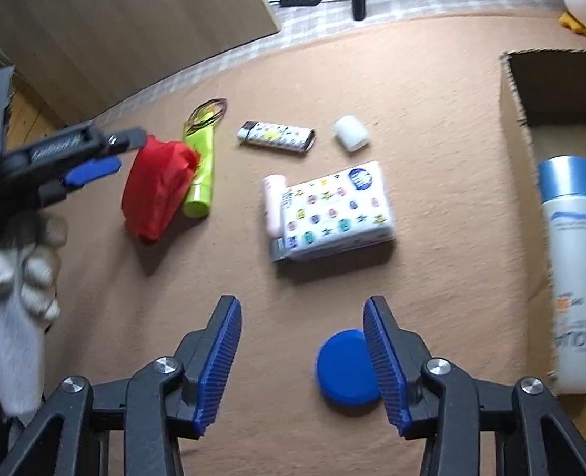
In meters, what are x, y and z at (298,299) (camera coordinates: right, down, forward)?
(0.004, 0.045, 0.236)

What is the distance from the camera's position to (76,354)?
0.335 meters

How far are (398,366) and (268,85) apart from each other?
1.089 ft

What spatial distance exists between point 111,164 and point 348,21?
312 millimetres

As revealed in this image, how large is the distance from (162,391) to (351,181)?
0.592 ft

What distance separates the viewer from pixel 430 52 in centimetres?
25.7

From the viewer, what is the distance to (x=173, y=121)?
0.394 metres

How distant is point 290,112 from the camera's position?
0.997 ft

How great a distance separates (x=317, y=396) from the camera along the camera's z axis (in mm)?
204

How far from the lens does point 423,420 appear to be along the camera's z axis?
0.208 feet

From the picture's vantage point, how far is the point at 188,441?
0.759 ft

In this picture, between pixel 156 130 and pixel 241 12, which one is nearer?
pixel 241 12

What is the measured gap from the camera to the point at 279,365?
0.223 metres

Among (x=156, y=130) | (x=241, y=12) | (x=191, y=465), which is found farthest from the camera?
(x=156, y=130)

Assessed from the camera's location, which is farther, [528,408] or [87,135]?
[87,135]

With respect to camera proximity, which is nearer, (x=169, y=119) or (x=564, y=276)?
(x=564, y=276)

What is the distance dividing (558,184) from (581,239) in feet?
0.122

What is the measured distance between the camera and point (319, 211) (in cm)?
21.9

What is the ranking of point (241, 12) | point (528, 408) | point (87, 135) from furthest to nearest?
point (241, 12)
point (87, 135)
point (528, 408)

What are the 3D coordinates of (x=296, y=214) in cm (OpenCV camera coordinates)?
(0.3, -1.6, 22.6)

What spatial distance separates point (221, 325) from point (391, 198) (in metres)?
0.171

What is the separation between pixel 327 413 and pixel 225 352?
0.138m

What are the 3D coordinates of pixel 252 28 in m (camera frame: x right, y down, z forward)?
(-0.057, -0.282, 0.373)
